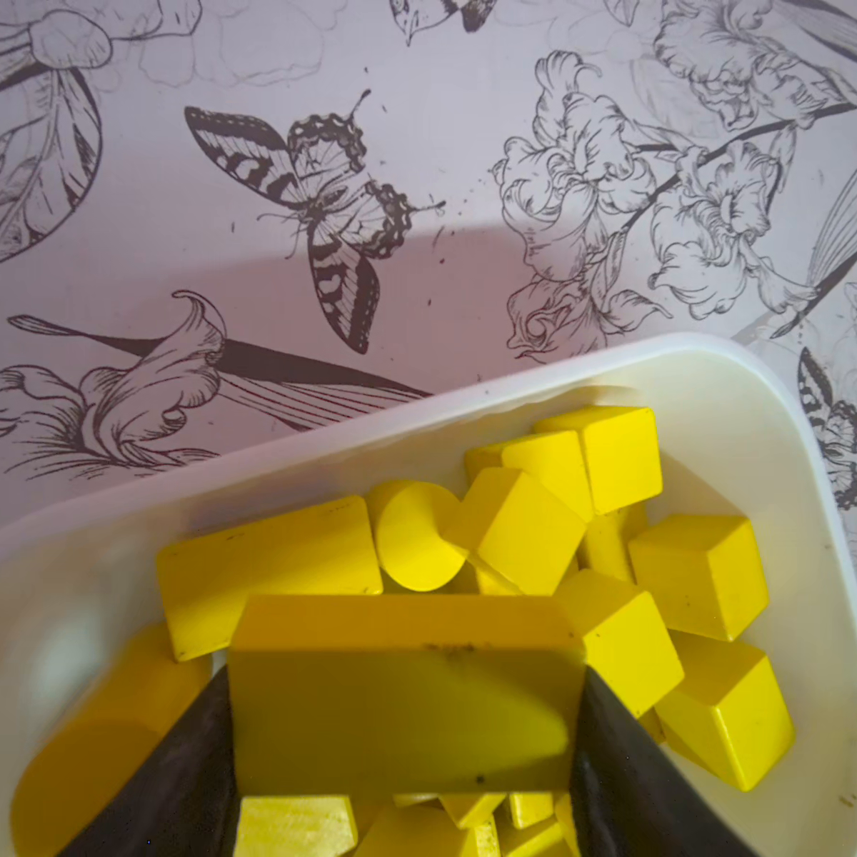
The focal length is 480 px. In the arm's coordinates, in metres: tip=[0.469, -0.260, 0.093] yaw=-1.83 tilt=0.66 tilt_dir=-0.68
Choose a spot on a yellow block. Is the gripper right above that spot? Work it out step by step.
Yellow block: pixel (398, 713)
Where the gripper would land: (408, 692)
Gap right in the image ≈ -0.006 m
Gap up in the image ≈ 0.004 m
Image right, in the arm's axes = (cos(yaw), sin(yaw)) = (cos(-1.83), sin(-1.83)) = (-0.256, -0.967)
Image up, in the arm's axes = (-sin(yaw), cos(yaw)) = (0.967, -0.256)
Move = gap right × image right + gap up × image up = -0.006 × (-0.256, -0.967) + 0.004 × (0.967, -0.256) = (0.005, 0.005) m
New position = tip + move = (0.469, -0.260) + (0.005, 0.005) = (0.474, -0.255) m
Length of the move = √(0.005² + 0.005²) = 0.007 m
Lined up (within 0.02 m)? 0.007 < 0.02, so yes
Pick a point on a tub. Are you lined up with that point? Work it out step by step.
Tub: pixel (748, 415)
Where the gripper would land: (408, 692)
Gap right in the image ≈ 0.118 m
Gap up in the image ≈ 0.058 m
Image right, in the arm's axes = (cos(yaw), sin(yaw)) = (cos(-1.83), sin(-1.83)) = (-0.256, -0.967)
Image up, in the arm's axes = (-sin(yaw), cos(yaw)) = (0.967, -0.256)
Move = gap right × image right + gap up × image up = 0.118 × (-0.256, -0.967) + 0.058 × (0.967, -0.256) = (0.026, -0.129) m
New position = tip + move = (0.469, -0.260) + (0.026, -0.129) = (0.495, -0.389) m
Length of the move = √(0.026² + (-0.129)²) = 0.132 m
Lined up (within 0.02 m)? 0.132 ≥ 0.02, so no
